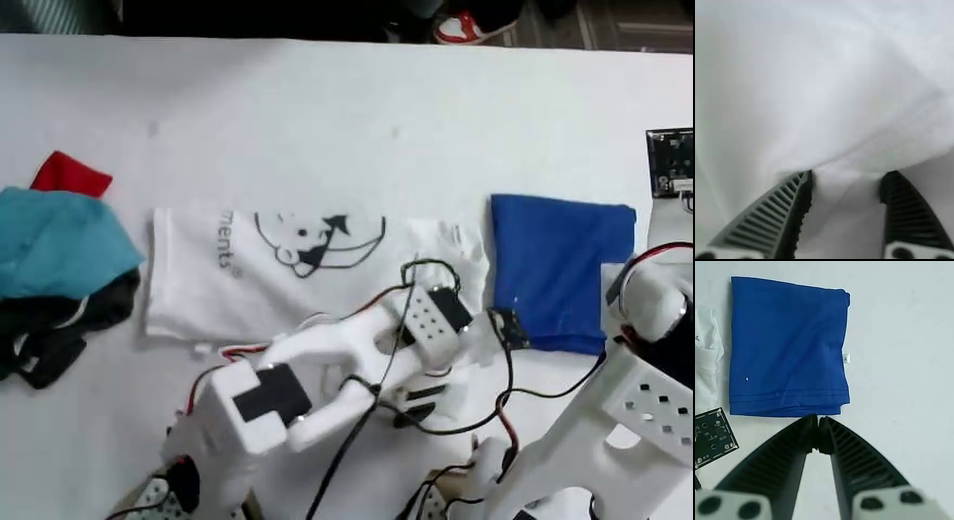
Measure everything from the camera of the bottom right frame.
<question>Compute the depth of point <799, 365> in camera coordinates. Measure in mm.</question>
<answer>293mm.</answer>
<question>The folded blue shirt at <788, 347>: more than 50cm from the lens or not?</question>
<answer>no</answer>
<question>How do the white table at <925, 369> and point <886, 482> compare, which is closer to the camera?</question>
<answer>Point <886, 482> is nearer.</answer>
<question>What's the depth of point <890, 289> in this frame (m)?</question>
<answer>0.370m from the camera.</answer>
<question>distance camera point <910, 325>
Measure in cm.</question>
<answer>Looks like 37.3cm.</answer>
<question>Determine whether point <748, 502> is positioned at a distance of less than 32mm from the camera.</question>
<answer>no</answer>
